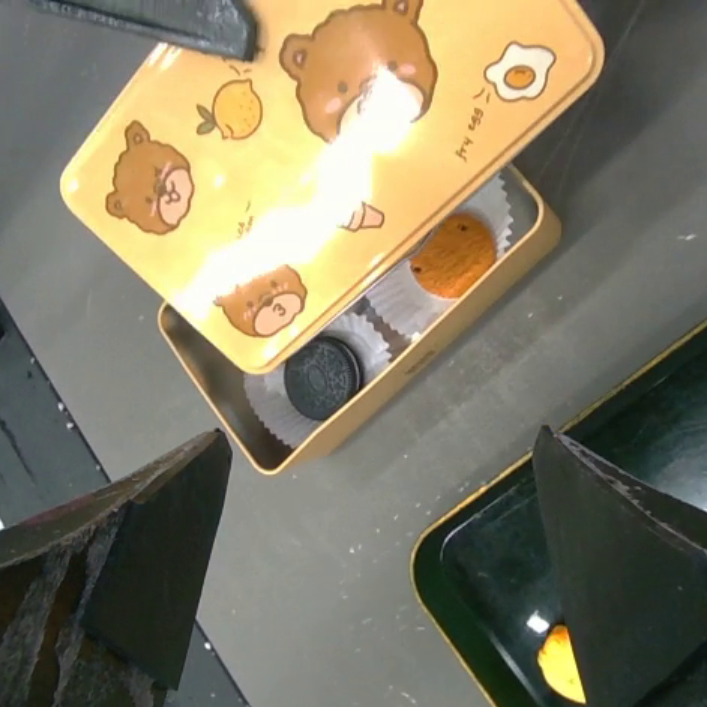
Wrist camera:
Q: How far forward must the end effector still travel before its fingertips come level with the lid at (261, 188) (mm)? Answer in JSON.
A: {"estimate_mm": 117}
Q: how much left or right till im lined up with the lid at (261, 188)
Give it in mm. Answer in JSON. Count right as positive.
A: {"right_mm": -47}
